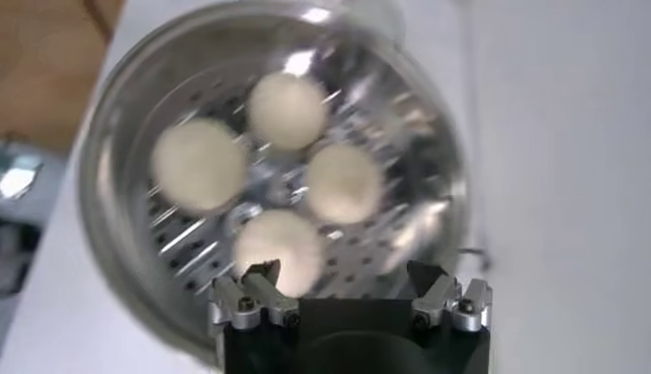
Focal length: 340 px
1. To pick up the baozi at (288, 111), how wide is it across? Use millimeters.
76
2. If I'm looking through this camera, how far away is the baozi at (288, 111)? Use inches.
12
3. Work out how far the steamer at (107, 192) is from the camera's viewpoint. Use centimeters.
23
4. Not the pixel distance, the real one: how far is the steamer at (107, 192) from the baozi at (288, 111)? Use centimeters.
16
